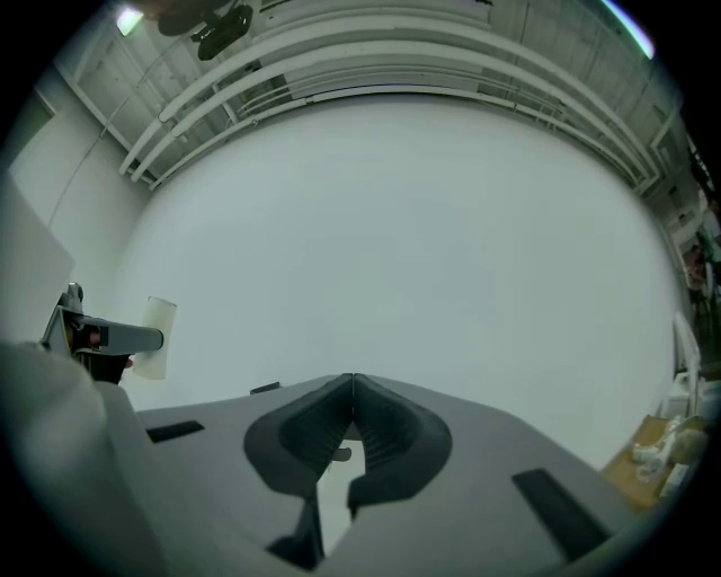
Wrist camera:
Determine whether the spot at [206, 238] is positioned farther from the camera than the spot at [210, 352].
yes
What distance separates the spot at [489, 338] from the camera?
10.8 in
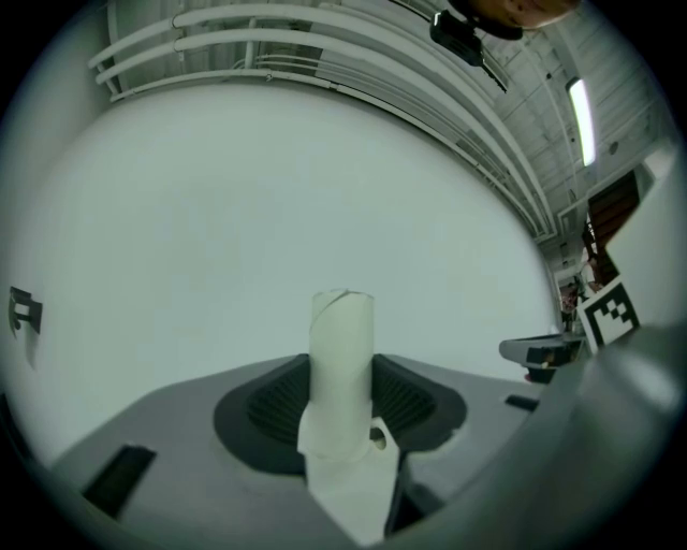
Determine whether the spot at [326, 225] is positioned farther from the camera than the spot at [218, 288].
yes
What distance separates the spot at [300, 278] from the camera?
12.3 in
